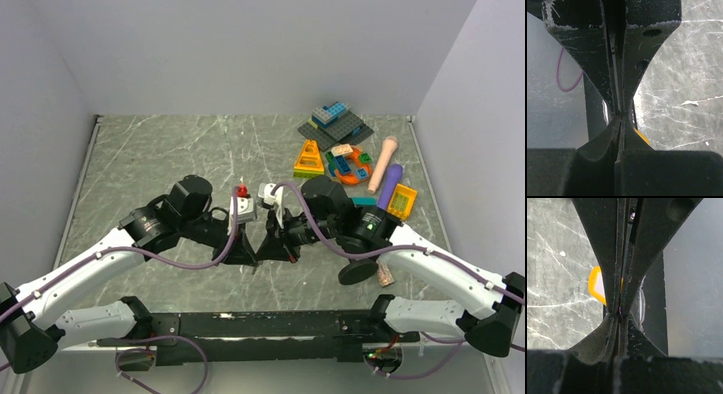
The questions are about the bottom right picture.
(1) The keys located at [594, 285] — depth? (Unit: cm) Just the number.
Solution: 15.2
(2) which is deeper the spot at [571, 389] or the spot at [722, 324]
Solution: spot at [722, 324]
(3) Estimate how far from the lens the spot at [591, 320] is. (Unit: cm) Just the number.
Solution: 36.8
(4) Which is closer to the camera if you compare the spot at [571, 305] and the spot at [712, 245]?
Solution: spot at [571, 305]
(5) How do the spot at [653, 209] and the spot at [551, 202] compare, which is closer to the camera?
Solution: spot at [653, 209]
